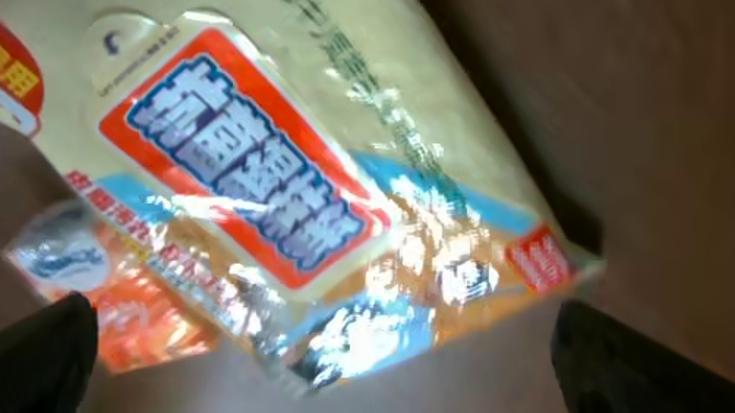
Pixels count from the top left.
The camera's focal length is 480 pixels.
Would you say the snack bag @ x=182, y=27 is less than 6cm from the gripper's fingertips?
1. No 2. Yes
1
